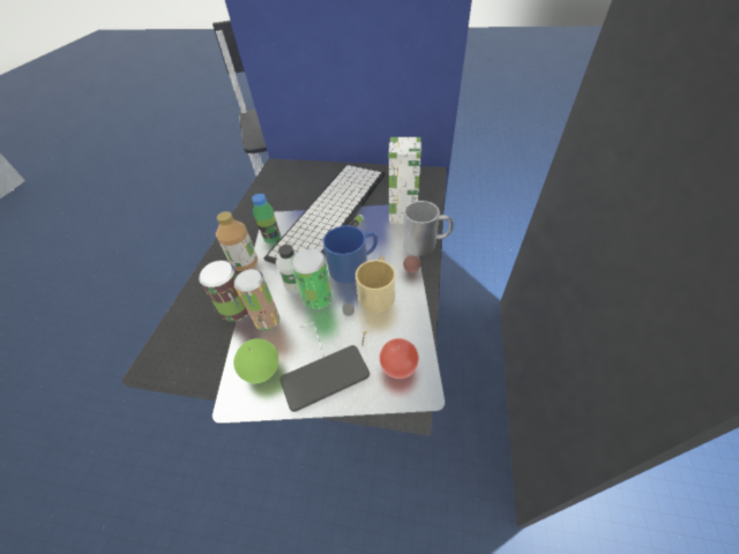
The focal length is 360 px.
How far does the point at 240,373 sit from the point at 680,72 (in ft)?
2.671

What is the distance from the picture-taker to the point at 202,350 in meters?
0.711

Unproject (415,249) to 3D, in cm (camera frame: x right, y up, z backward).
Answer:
(10.7, 6.4, -83.9)

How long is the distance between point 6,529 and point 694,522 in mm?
2024

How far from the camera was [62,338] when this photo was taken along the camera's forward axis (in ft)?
5.041

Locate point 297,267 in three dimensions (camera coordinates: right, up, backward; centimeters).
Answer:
(-13.7, 1.9, -67.7)

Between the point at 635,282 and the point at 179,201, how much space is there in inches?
89.65

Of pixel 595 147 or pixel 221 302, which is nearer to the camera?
pixel 221 302

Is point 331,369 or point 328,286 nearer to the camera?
point 331,369

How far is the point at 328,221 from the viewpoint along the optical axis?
3.046 ft

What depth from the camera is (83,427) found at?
1278mm

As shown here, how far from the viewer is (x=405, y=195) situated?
0.862m

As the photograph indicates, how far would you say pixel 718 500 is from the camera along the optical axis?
1.045 m

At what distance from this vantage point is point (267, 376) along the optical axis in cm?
62.7

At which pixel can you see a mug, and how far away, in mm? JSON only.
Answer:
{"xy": [425, 232], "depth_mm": 796}

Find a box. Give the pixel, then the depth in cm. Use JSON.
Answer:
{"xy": [403, 176], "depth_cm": 82.2}

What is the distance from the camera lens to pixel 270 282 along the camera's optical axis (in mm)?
819

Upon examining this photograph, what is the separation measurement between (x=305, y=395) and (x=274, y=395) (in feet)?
0.194
